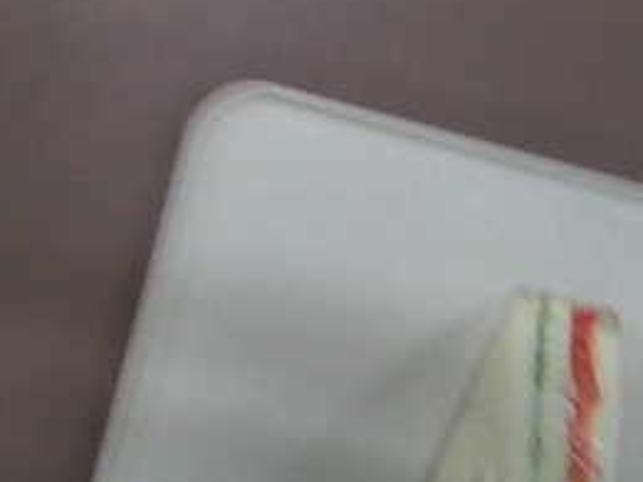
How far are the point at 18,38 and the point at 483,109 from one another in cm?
22.4

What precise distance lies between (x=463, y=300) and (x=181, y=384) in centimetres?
14.3

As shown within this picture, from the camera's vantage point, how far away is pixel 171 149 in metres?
0.46

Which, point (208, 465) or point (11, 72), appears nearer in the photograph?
point (11, 72)

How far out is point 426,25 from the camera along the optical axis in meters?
0.46

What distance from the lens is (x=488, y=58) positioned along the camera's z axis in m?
0.46

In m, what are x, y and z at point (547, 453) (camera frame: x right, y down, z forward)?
(0.101, 0.097, 0.457)

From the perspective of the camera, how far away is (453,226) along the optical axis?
0.47 meters

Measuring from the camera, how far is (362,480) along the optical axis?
48.4cm

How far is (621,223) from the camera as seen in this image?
1.539 ft

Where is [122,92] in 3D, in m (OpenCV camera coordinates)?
(-0.096, -0.072, 0.454)

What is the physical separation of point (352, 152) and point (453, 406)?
133mm

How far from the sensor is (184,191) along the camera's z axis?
0.46m

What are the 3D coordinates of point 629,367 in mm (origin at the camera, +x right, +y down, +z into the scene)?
(144, 59, 480)

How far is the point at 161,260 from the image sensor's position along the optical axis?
465mm

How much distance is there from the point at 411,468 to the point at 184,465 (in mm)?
112

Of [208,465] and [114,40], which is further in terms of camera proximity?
[208,465]

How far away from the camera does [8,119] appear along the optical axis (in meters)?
0.45

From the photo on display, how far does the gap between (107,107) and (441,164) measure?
0.530 ft

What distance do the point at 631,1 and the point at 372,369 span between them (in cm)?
20.9
